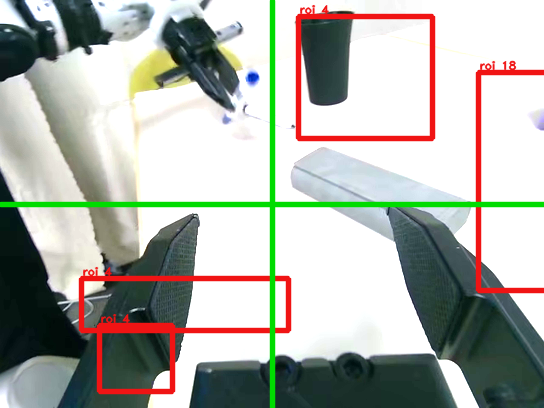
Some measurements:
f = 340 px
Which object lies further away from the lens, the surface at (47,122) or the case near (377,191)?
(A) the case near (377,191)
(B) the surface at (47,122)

(B) the surface at (47,122)

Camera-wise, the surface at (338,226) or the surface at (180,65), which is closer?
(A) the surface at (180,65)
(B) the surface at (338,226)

(B) the surface at (338,226)

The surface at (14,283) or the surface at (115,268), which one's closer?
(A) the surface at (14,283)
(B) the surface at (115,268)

(A) the surface at (14,283)

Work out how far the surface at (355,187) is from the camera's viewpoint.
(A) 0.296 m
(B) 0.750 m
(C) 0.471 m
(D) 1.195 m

(A) 0.296 m

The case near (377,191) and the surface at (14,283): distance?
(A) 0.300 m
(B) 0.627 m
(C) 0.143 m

(B) 0.627 m

